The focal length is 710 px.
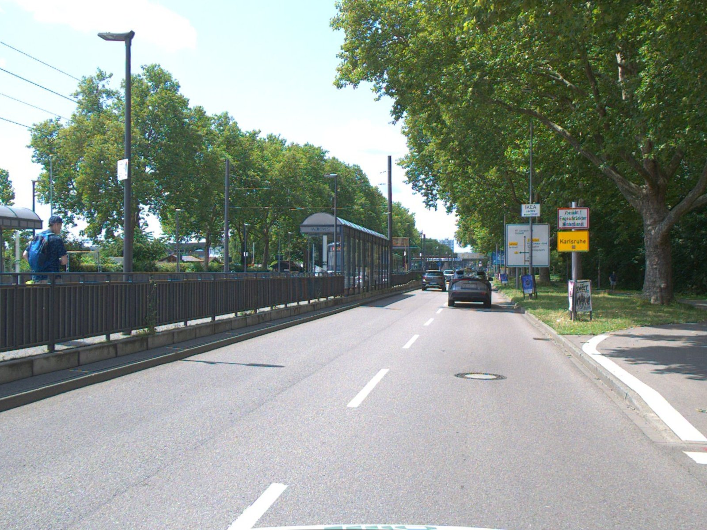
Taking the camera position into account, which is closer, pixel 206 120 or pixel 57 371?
pixel 57 371

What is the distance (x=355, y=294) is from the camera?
3170 centimetres

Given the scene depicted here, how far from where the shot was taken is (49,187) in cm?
6194

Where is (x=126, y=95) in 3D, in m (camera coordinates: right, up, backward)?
(-3.60, 2.56, -11.24)

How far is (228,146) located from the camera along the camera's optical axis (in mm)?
77862

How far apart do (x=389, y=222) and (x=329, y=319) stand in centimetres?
2833

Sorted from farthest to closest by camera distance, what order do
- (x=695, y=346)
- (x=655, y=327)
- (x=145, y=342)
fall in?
(x=655, y=327)
(x=695, y=346)
(x=145, y=342)

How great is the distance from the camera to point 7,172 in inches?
2062

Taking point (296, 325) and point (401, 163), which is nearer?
point (296, 325)

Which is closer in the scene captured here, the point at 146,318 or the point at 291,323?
the point at 146,318

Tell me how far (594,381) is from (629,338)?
5992 millimetres

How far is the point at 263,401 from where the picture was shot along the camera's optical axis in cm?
815

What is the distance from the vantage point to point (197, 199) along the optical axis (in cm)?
6763

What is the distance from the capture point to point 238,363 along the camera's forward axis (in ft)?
37.0

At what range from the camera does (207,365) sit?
10.8 meters

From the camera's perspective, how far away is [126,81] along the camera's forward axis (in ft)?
37.0

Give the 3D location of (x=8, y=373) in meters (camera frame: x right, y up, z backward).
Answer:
(-3.83, -1.15, -7.88)

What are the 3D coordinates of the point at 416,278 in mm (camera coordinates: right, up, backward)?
(5601, -1118, -64316)

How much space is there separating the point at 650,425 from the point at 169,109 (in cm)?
5875

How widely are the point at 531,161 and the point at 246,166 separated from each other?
47950 millimetres

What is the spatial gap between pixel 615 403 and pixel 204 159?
57.1 meters

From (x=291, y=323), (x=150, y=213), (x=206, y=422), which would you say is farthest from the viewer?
(x=150, y=213)

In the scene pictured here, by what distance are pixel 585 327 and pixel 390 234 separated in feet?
102
